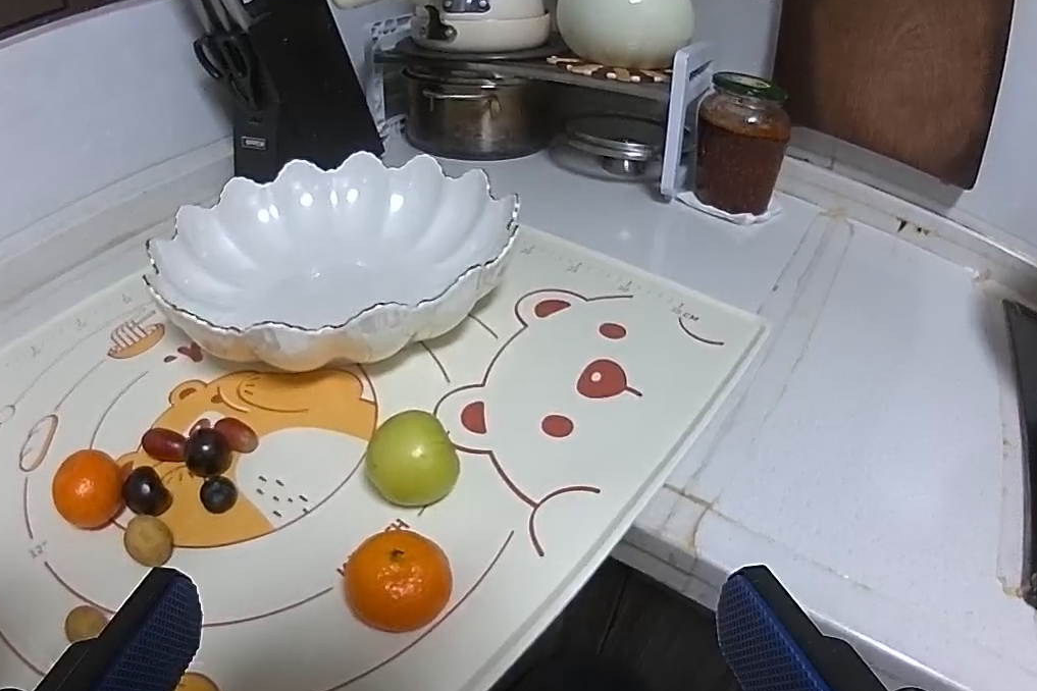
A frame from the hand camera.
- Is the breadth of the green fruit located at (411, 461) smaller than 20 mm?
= no
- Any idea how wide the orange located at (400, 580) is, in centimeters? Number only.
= 4.8
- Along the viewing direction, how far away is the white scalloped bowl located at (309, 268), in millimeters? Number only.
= 522
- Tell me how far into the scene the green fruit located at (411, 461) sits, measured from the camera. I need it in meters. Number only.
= 0.307
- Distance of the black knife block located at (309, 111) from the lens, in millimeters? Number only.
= 610
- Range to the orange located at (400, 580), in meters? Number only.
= 0.258
